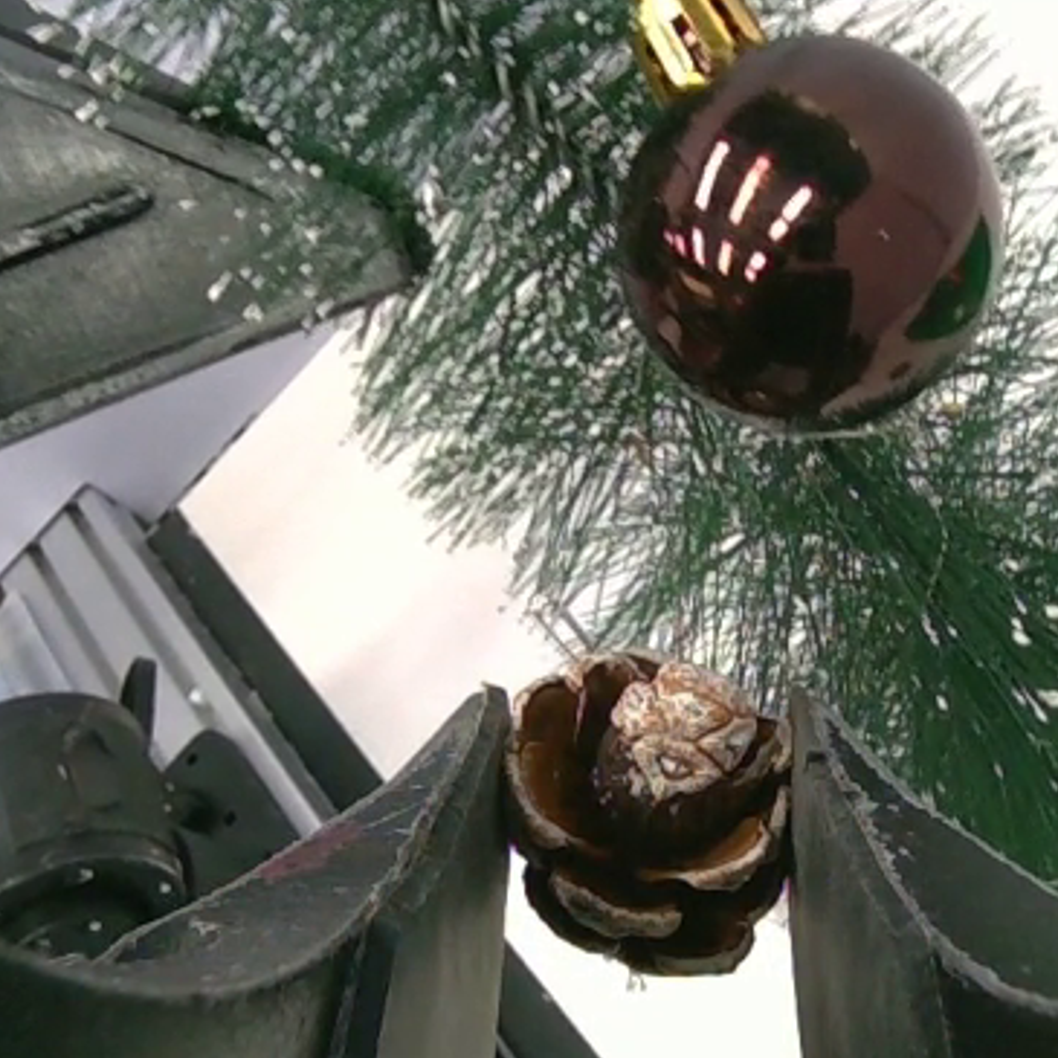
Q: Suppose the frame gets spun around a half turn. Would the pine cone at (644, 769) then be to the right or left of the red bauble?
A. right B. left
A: A. right
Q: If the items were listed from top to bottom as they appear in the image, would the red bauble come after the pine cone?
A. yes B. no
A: B. no
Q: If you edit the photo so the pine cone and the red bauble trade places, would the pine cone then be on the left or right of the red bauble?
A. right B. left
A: A. right
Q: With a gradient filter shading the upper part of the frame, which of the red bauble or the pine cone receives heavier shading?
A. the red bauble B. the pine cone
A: A. the red bauble
